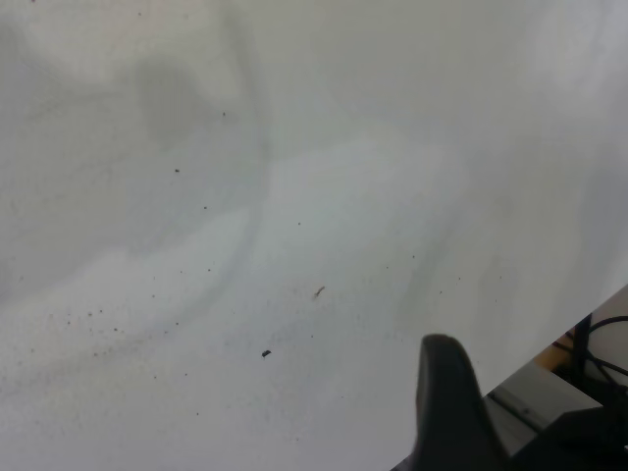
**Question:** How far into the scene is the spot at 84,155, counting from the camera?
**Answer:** Roughly 173 mm.

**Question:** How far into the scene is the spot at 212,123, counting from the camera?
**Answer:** Roughly 191 mm.

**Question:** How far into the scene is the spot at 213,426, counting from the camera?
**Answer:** Roughly 246 mm.

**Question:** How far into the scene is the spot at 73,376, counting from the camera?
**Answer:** Roughly 200 mm.

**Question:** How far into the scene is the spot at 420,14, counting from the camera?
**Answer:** Roughly 222 mm.

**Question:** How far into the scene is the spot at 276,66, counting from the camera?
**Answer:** Roughly 196 mm.

